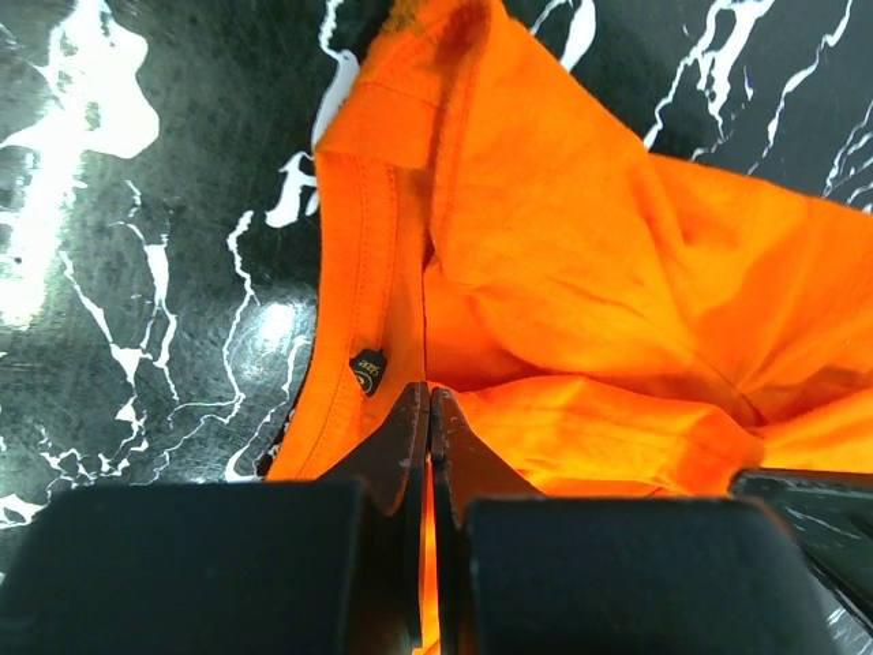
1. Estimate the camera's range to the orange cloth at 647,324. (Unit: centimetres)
20.3 cm
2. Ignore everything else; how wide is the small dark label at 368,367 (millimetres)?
11 mm
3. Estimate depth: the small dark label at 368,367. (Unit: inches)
7.0 in
